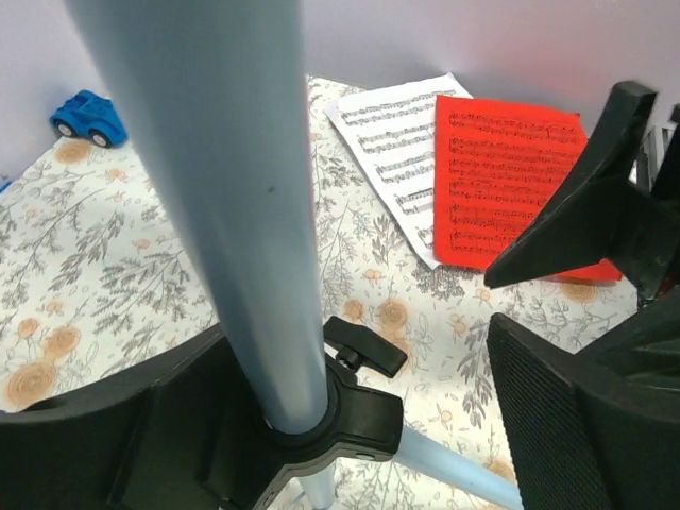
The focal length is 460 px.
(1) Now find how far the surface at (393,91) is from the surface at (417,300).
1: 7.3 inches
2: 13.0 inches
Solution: 2
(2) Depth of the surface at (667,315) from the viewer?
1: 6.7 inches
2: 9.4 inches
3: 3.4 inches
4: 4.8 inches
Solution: 1
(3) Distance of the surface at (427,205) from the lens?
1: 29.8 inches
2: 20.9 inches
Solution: 2
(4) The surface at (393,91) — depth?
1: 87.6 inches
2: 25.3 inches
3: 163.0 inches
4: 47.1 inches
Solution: 2
